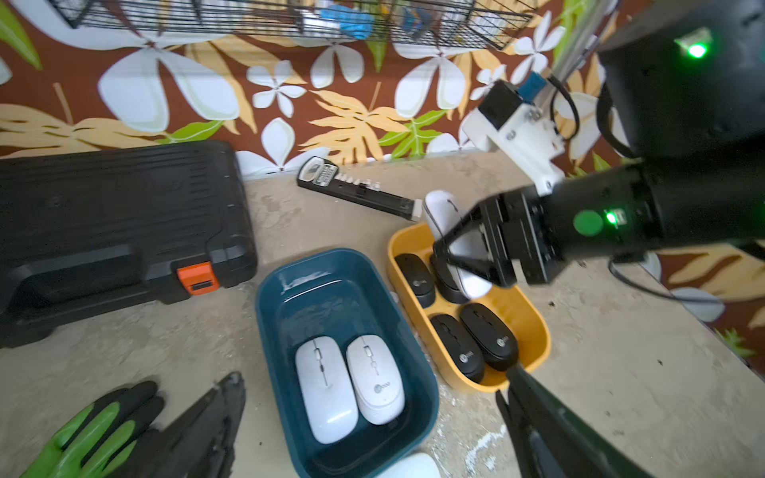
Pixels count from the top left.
Getting the blue bin located at (322, 296) to the glove located at (94, 443) means moving it which way on screen, right or left? Answer: left
Say the gripper slides left. Does it end up farther from the yellow plastic tub located at (506, 302)? (Y/N) Answer: Y
If a person carried the glove located at (94, 443) to the blue bin located at (322, 296), would they be moving it farther from the camera or closer to the camera? Answer: farther
is the yellow plastic tub located at (506, 302) farther from the camera than the glove located at (94, 443) or closer? one word please Answer: farther
Considering only down and up in the image, which one brings the gripper closer to the glove located at (94, 443)? Answer: down
Determine whether the glove located at (94, 443) is down or up from the yellow plastic tub located at (506, 302) in the image. Answer: down
